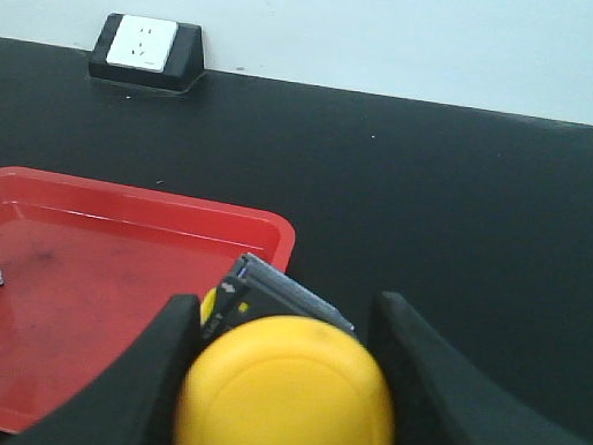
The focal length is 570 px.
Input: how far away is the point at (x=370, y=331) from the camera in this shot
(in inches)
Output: 4.6
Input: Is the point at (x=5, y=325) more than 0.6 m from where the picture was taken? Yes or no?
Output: no
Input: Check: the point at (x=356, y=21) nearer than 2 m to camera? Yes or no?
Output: yes
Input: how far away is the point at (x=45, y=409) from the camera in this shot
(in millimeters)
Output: 407
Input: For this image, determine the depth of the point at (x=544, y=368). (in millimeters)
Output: 469
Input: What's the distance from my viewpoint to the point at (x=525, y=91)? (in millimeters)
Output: 793
